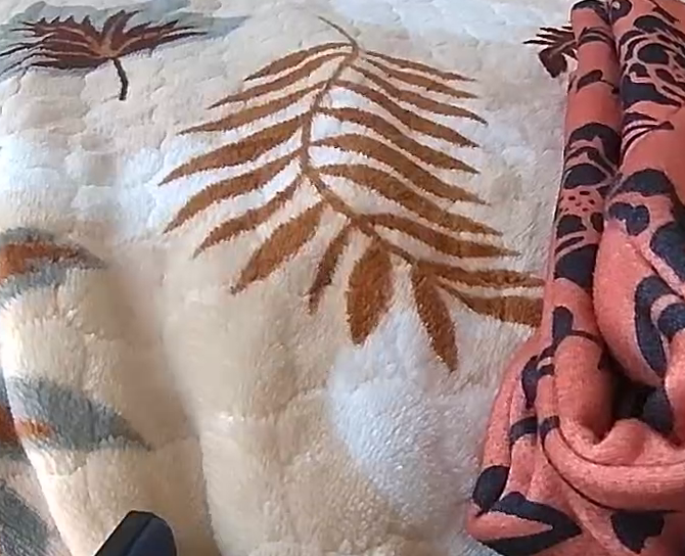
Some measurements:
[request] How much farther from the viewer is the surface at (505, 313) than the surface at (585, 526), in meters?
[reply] Along the optical axis, the surface at (505, 313) is offset behind the surface at (585, 526) by 0.06 metres.
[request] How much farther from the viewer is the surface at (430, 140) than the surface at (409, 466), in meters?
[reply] Along the optical axis, the surface at (430, 140) is offset behind the surface at (409, 466) by 0.09 metres.
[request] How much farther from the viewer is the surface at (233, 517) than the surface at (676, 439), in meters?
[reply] Along the optical axis, the surface at (233, 517) is offset behind the surface at (676, 439) by 0.03 metres.
